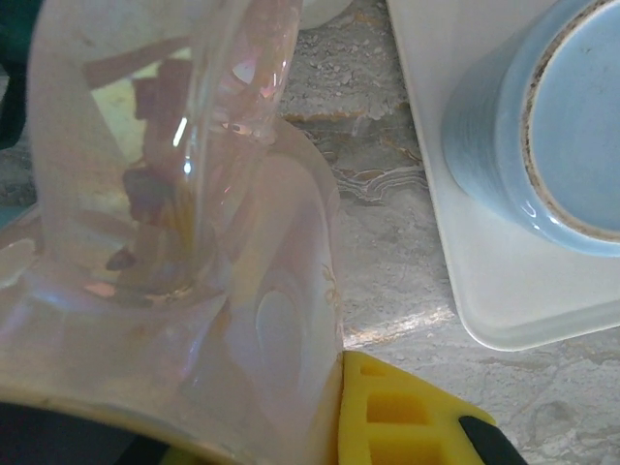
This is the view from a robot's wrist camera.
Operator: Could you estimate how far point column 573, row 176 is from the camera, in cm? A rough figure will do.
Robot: 14 cm
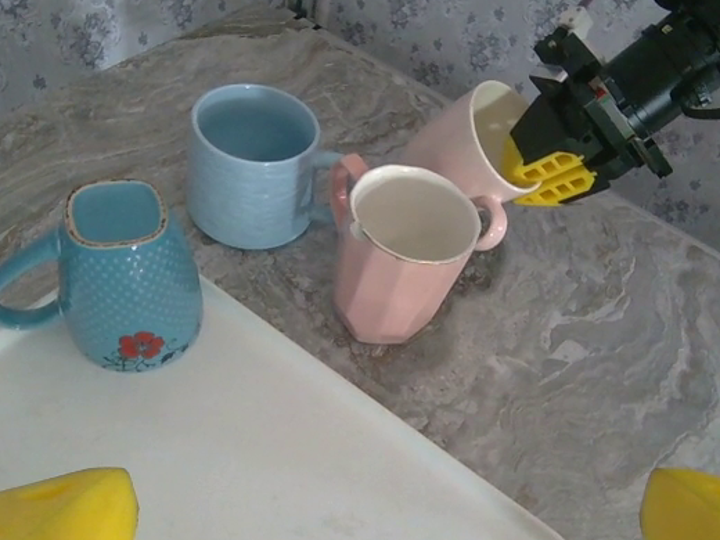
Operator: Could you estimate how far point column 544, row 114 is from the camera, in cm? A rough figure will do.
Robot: 37 cm
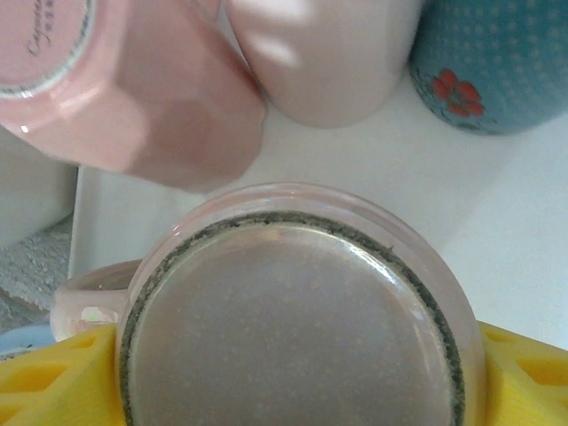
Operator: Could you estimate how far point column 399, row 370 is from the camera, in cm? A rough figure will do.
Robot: 7 cm
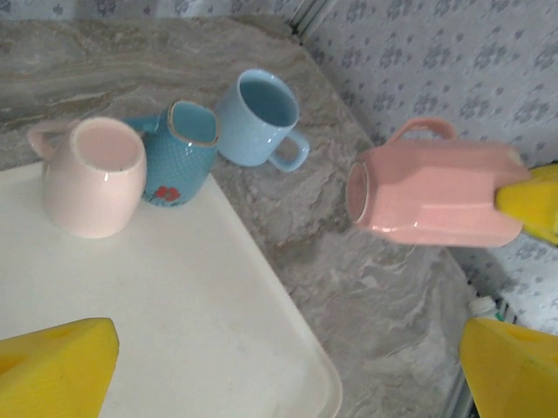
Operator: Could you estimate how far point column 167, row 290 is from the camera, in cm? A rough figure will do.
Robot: 35 cm
